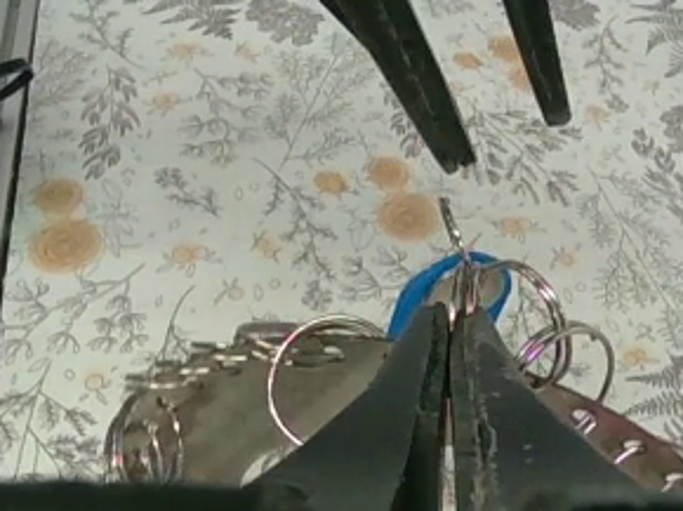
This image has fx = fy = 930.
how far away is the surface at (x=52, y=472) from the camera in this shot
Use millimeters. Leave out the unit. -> 462
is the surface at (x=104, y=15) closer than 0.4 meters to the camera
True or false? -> false
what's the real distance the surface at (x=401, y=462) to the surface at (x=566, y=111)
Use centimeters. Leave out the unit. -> 11
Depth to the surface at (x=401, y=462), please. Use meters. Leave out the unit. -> 0.09
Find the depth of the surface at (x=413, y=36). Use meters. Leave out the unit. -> 0.16
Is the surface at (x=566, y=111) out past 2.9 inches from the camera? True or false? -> true
